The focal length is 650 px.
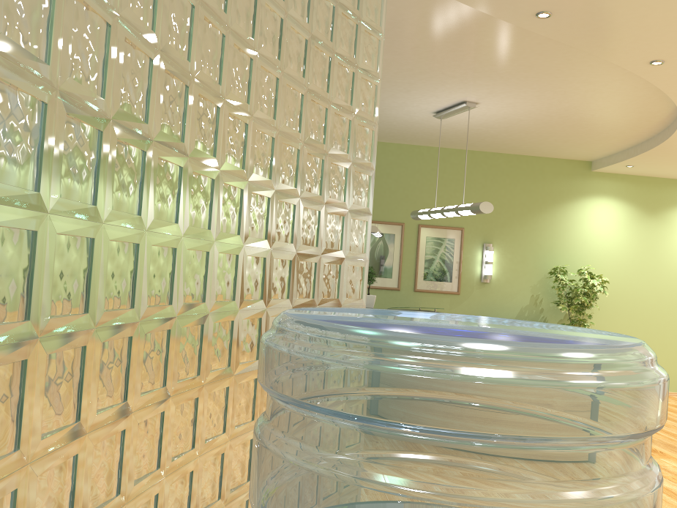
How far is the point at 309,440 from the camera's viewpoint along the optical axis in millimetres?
419

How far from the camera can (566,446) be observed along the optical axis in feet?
1.23

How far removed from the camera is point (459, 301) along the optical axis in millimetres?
9708

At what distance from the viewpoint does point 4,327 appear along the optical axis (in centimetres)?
93

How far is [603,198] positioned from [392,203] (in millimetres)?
3287

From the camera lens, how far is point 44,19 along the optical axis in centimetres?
99

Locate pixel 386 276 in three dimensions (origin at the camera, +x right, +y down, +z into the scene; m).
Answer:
(0.70, 0.33, 9.57)

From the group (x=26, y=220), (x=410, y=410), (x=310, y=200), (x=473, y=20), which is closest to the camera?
(x=410, y=410)

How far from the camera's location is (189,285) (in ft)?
5.52

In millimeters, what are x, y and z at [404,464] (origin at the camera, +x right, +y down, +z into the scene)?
(39, 123, 381)

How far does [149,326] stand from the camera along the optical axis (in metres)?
1.47

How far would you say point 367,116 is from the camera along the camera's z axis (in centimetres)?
281

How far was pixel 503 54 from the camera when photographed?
221 inches

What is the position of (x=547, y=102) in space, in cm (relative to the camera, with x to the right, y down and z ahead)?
(224, -161, 700)

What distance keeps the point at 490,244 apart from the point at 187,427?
8.48 meters

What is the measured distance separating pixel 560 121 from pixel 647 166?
8.00 feet

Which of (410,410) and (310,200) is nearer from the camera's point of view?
(410,410)

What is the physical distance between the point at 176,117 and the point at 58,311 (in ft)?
2.07

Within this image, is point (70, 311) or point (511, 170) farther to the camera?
point (511, 170)

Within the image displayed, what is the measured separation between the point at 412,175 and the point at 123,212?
8.55 metres

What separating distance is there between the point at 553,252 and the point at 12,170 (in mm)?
9733

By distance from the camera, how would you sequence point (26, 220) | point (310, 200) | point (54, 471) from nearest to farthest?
point (26, 220), point (54, 471), point (310, 200)

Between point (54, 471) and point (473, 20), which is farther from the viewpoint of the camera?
point (473, 20)
